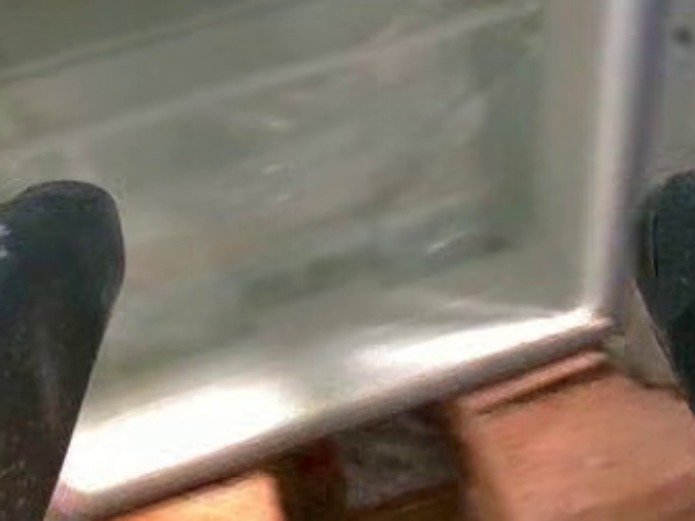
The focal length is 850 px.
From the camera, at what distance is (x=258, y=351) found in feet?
2.105

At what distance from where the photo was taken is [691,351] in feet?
0.299

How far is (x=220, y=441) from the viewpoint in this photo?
1.966ft

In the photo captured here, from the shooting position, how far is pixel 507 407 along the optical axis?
2.075ft

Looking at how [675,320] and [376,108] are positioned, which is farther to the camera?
[376,108]

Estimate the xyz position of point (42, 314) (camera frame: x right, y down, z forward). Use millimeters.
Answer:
(-27, 5, 75)

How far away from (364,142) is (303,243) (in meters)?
0.095

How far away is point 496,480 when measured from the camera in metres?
0.604

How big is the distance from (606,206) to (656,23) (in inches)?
5.16

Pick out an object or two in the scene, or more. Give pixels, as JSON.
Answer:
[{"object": "clear bottom drawer", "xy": [245, 156]}]

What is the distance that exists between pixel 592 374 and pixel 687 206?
1.856ft

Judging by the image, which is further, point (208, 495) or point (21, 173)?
point (208, 495)

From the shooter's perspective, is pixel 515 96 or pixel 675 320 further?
pixel 515 96

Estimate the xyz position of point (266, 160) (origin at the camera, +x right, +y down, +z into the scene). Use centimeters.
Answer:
(-5.5, -6.7, 56.9)

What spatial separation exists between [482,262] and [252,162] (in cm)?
20.6

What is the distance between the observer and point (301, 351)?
0.637 metres

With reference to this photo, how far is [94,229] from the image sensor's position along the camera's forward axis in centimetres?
9.0

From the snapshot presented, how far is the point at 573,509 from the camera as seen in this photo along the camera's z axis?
0.587m
